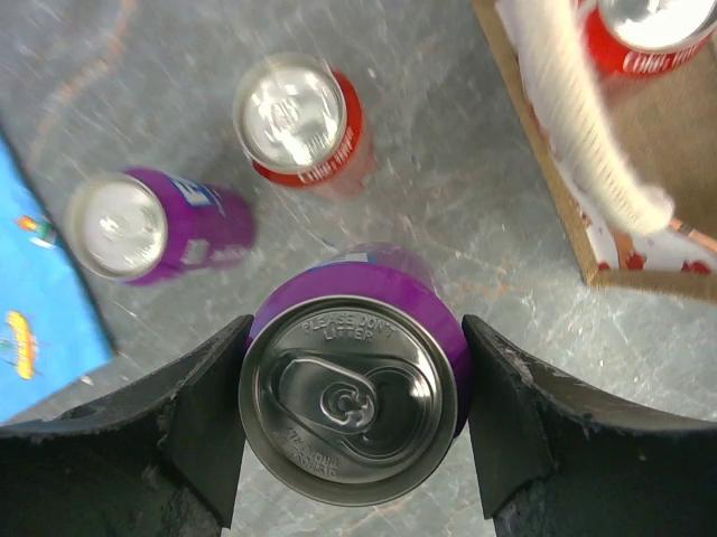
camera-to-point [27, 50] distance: 34.0cm
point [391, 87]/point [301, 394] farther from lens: point [391, 87]
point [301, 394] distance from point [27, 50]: 39.6cm
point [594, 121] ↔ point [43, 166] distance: 39.1cm
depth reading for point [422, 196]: 31.2cm
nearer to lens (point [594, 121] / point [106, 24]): point [594, 121]
